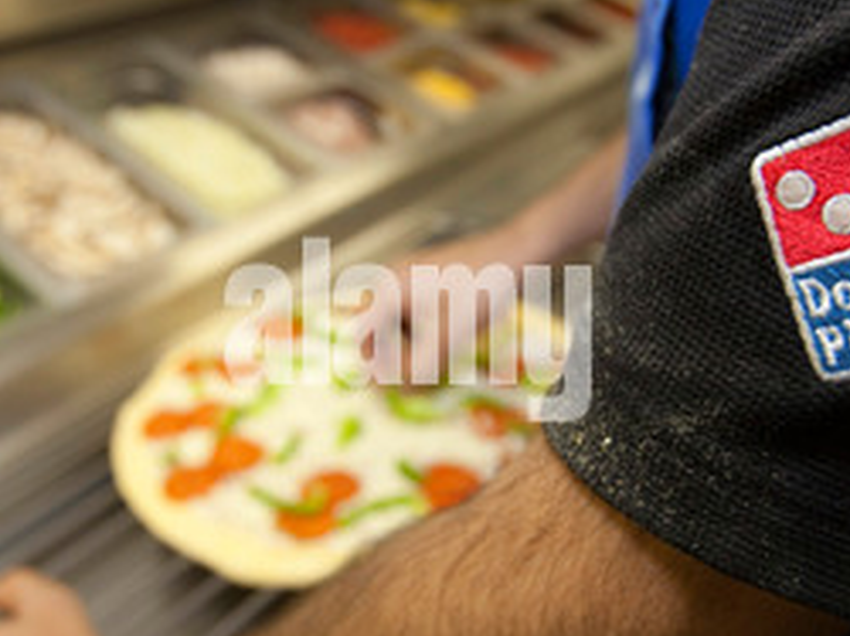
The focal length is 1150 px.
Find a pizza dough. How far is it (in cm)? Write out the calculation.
Pixel: (314, 443)
Endpoints: (117, 481), (555, 375)
Apparent span = sqrt((555 - 117)^2 + (481 - 375)^2) = 451 px
True span ≈ 30.4 cm
Distance = focal length * true span / apparent span = 1150 * 30.4 / 451 = 77.5 cm
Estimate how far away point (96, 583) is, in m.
0.661
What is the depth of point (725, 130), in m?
0.309
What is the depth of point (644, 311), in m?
0.331
